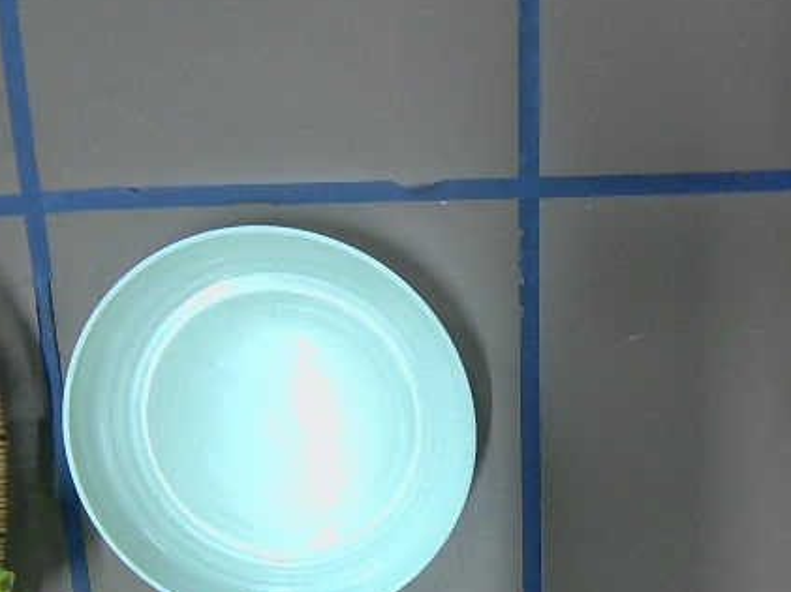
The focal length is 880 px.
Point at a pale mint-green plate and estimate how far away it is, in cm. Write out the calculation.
Pixel: (267, 412)
Edges: (65, 409), (473, 440)
Size in pixels = sqrt((473 - 65)^2 + (440 - 409)^2) = 409 px
Real size: about 19.5 cm
Depth = focal length * real size / size in pixels = 880 * 19.5 / 409 = 42.0 cm
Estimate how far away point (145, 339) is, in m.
0.422
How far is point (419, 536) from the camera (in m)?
0.434
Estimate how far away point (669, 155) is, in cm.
41.3
